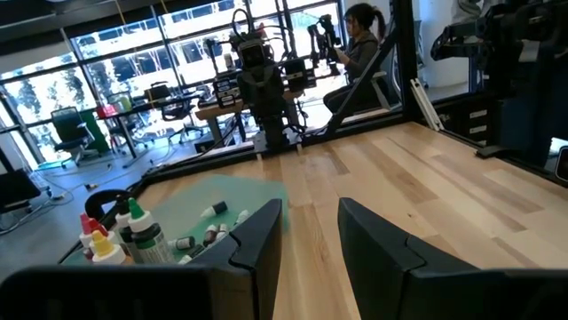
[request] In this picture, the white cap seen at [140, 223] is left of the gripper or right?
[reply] Left
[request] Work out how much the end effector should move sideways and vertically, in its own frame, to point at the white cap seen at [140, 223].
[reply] Left: 7.4 in, then down: 5.2 in
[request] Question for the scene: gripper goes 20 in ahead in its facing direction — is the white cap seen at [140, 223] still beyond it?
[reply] No
